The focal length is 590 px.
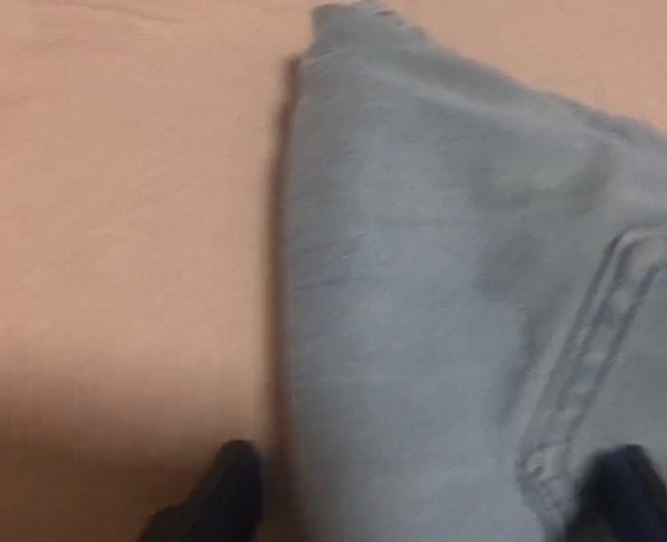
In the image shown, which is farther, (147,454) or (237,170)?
(237,170)

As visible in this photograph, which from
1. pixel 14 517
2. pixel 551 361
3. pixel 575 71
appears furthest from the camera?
pixel 575 71

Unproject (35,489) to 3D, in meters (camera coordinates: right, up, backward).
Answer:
(-0.057, -0.039, -0.095)

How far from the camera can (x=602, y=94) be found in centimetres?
19.7

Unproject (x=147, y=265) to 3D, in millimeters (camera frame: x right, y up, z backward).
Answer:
(-40, 2, -122)

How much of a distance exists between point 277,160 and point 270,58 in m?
0.037

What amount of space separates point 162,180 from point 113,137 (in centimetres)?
1.8

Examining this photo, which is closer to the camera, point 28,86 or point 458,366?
point 458,366

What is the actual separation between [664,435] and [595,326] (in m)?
0.029

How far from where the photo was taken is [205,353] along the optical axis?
0.116 metres

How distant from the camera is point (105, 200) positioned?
4.96 inches

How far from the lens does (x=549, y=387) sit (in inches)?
4.39

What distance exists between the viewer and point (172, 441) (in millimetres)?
106

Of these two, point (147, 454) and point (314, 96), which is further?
point (314, 96)

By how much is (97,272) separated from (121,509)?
0.158 ft

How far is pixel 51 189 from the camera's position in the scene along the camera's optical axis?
0.124m

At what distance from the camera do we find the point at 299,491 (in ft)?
0.335

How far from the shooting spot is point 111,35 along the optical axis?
149 mm

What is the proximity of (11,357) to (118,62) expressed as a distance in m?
0.083

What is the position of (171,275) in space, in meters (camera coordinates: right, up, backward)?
(-0.035, -0.001, -0.122)

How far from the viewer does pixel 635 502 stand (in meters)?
0.087

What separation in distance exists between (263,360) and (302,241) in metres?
0.025

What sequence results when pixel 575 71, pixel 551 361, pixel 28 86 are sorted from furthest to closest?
pixel 575 71 > pixel 28 86 > pixel 551 361
